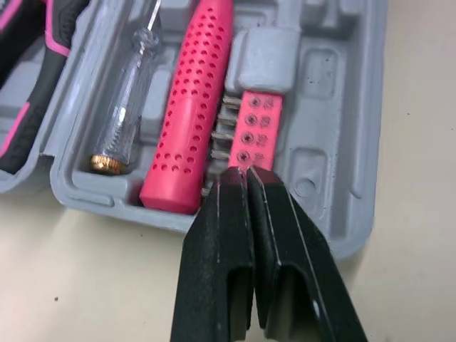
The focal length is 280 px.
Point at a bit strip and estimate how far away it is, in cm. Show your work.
Position in the image: (254, 128)
Edges: (236, 128), (277, 134)
Size in the image = √((277 - 236)² + (134 - 128)²) = 41 px
Actual size ≈ 1.6 cm
Depth = focal length × actual size / size in the image = 280 × 1.6 / 41 = 10.9 cm
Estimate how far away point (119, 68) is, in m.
0.128
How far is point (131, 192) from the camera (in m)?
0.106
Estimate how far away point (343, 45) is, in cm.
12.1
